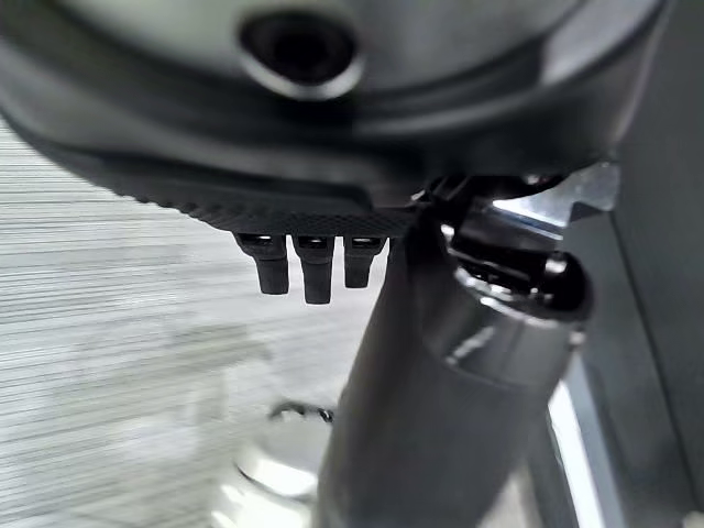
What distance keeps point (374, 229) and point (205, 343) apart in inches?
21.27

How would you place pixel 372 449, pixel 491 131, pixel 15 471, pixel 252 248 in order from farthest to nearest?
1. pixel 15 471
2. pixel 252 248
3. pixel 372 449
4. pixel 491 131

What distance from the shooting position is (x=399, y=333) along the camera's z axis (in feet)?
0.220

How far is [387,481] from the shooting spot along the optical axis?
71 mm

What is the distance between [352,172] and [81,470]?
639 mm

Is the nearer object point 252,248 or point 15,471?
point 252,248

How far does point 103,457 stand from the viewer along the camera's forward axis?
474 millimetres

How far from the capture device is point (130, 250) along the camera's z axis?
0.518 meters

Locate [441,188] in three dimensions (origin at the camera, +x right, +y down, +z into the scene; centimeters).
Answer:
(1.4, -1.7, 6.4)

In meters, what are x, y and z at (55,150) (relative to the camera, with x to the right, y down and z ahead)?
(-0.050, -0.020, 0.053)

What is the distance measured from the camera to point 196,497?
510 mm

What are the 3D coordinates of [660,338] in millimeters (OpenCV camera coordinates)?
(608, 129, 691)

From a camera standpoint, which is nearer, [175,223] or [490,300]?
[490,300]

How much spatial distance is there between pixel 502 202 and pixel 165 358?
586 mm

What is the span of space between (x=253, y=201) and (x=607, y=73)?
0.200 ft

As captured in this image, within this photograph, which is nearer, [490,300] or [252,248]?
[490,300]

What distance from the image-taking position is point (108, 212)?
514mm

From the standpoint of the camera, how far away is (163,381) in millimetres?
513

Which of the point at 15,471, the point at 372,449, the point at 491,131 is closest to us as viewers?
the point at 491,131

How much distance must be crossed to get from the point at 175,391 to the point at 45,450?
17.1cm

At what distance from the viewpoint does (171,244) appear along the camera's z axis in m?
0.540

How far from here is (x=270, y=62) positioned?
46mm

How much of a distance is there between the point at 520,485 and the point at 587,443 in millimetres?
196
